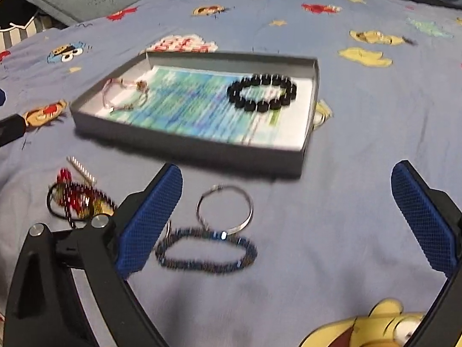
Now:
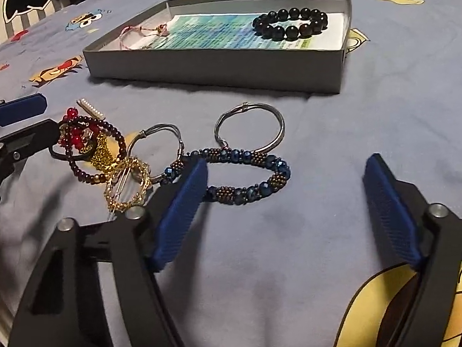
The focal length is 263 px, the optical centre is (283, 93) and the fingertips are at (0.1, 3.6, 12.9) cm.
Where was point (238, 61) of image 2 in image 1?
[213, 148]
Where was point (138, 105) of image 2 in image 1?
[127, 174]
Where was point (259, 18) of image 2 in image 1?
[233, 85]
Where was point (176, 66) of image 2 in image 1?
[158, 142]
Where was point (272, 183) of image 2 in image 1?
[244, 260]
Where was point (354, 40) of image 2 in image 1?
[319, 116]
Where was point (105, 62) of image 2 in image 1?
[92, 124]
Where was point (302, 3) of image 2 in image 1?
[274, 69]
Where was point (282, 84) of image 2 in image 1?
[251, 166]
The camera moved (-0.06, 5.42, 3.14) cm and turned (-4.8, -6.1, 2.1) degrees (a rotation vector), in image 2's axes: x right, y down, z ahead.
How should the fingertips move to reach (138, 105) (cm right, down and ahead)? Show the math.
Same point in image 1: (127, 174)
Lens distortion: too large to triangulate
Depth by eye ≈ 20.1 cm
Right of the camera ≈ -12.5 cm
Down from the camera ≈ 1.0 cm
Offset = (right, down, depth) - fingertips = (-12.5, 1.0, 20.1) - (0.1, 3.6, 12.9) = (-12.6, -2.6, 7.2) cm
Between the fingers? no
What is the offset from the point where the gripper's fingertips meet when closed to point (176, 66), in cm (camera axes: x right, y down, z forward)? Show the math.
Same point in image 1: (158, 142)
Lens distortion: too large to triangulate
Depth by eye ≈ 20.9 cm
Right of the camera ≈ -9.2 cm
Down from the camera ≈ -2.3 cm
Offset = (right, down, depth) - fingertips = (-9.2, -2.3, 20.9) - (0.1, 3.6, 12.9) = (-9.3, -5.9, 8.0) cm
Between the fingers? no
